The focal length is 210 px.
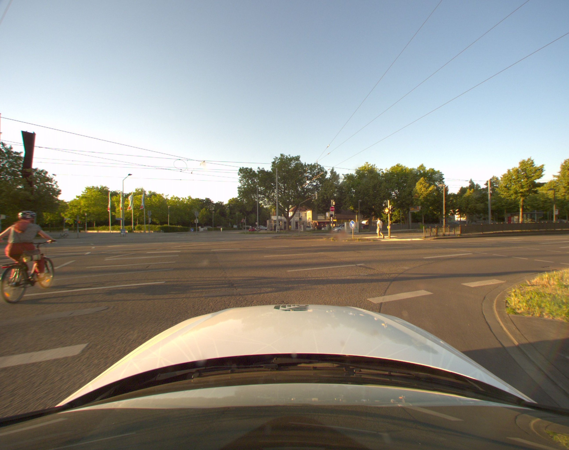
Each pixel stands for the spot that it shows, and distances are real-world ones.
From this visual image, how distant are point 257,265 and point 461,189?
66.3m

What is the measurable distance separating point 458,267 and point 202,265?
7.93m

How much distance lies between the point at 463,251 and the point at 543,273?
4131mm

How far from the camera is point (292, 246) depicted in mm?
11851

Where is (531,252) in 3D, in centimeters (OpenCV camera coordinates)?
(1071, 124, 940)

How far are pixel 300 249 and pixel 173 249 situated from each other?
6.24 metres

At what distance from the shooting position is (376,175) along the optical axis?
4413 cm

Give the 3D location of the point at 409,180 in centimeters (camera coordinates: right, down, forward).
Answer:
(2778, -976, 4898)

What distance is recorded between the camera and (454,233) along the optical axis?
18442mm

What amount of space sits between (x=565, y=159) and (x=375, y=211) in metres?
26.2

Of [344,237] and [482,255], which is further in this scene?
[344,237]

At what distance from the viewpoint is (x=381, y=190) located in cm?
4232

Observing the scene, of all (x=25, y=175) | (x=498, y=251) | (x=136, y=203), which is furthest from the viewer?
(x=136, y=203)

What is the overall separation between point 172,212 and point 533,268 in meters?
81.6

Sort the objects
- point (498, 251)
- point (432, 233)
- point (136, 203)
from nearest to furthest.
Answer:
1. point (498, 251)
2. point (432, 233)
3. point (136, 203)

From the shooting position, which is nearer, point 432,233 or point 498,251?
point 498,251

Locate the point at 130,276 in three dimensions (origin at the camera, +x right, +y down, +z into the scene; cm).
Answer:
(-407, 134, 548)

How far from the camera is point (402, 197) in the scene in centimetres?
4695

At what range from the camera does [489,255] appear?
28.0 feet

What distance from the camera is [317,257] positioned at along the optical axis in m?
8.12

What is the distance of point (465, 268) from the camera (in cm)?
639

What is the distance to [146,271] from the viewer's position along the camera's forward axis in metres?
5.97

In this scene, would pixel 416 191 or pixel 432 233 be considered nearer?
pixel 432 233
